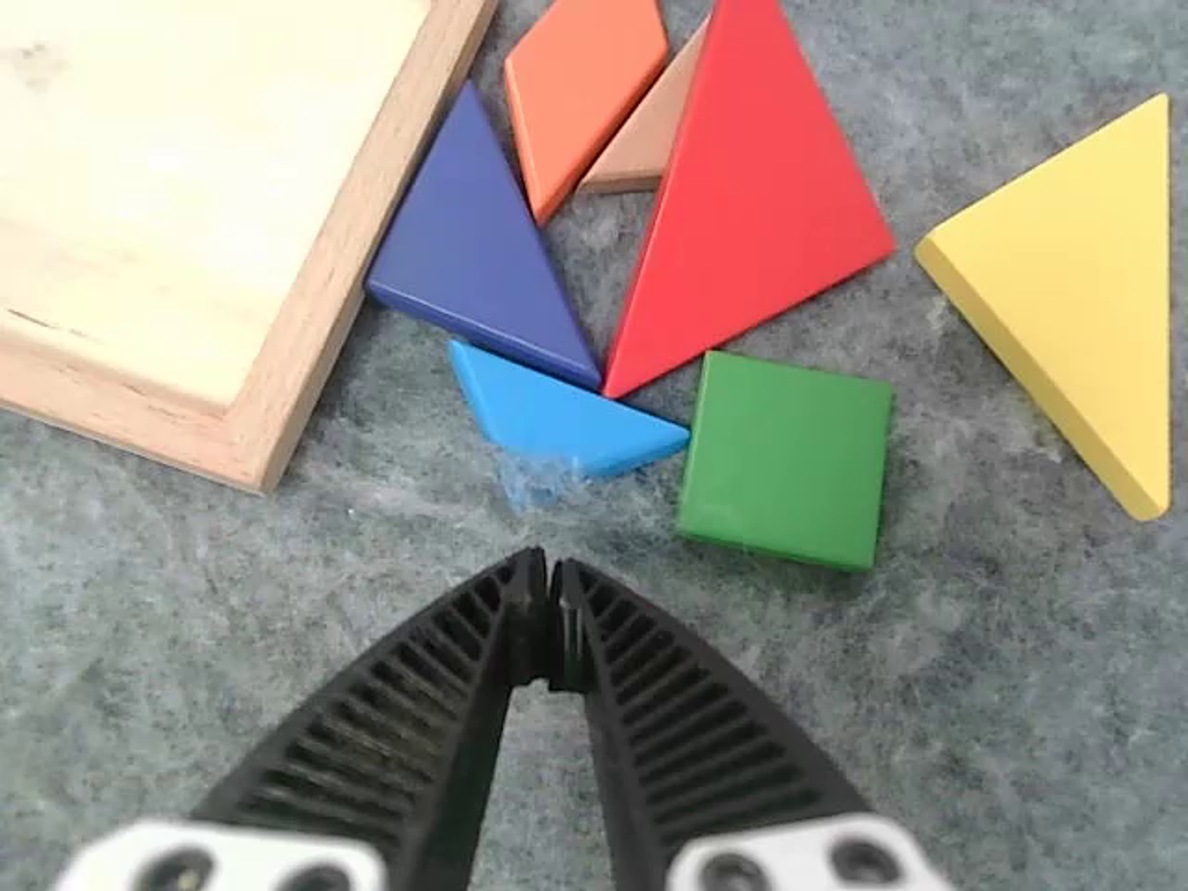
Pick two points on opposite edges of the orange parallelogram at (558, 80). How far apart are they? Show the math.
Real size ≈ 2.7 cm
Edges: (515, 47), (618, 126)
Size in the image = √((618 - 515)² + (126 - 47)²) = 130 px
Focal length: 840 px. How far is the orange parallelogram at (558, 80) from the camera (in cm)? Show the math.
Depth = focal length × real size / size in the image = 840 × 2.7 / 130 = 17.4 cm
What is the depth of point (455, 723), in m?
0.091
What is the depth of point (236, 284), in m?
0.160
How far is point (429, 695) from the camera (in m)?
0.095
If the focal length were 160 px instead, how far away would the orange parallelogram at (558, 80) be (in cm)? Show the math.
Depth = focal length × real size / size in the image = 160 × 2.7 / 130 = 3.3 cm
